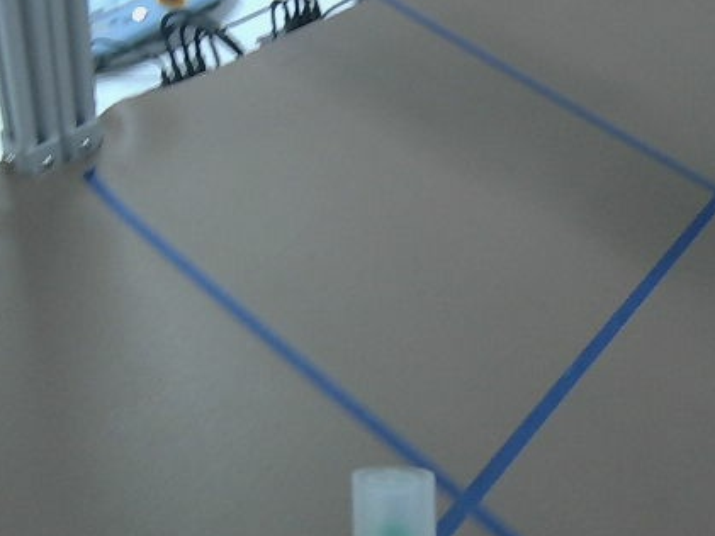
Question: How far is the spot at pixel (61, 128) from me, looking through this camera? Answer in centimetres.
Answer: 59.3 centimetres.

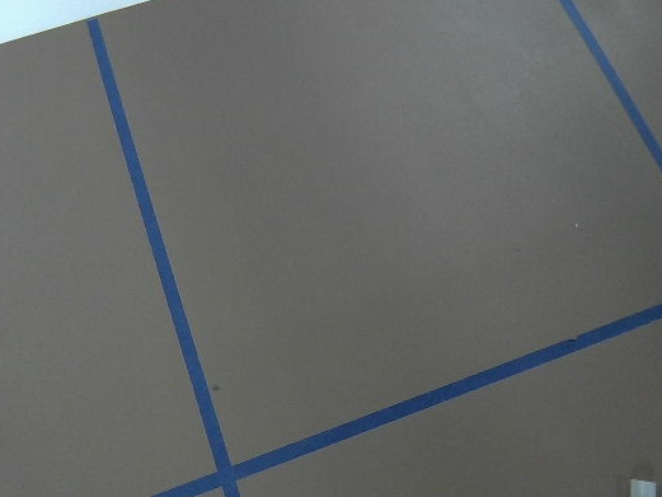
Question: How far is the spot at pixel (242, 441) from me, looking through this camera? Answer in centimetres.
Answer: 41.4 centimetres.

